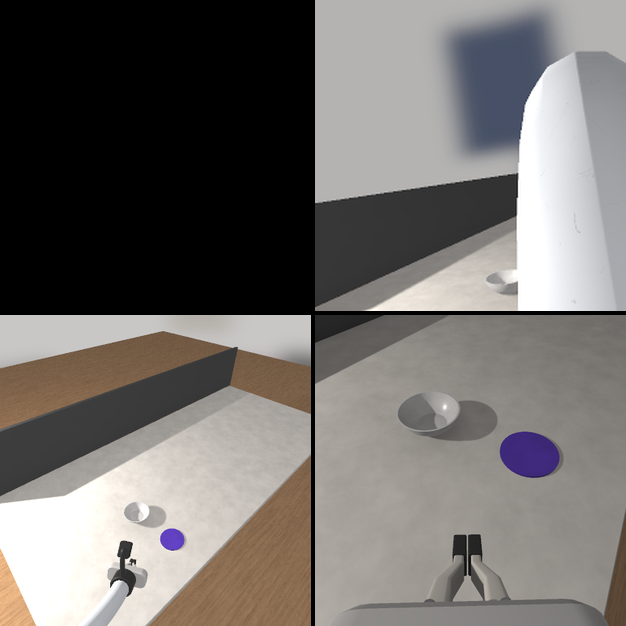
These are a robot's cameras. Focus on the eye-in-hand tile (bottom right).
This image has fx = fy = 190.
distance from camera to the coaster at 529,454? Use metres.
Answer:
The camera is 0.316 m from the coaster at 529,454.
how far away is the spot at 463,559 from the camera in this shot
Use metres.
Answer:
It's 0.120 m away.
How far from the camera would you say the spot at 550,444 is? Use metres.
Answer:
Around 0.329 m.
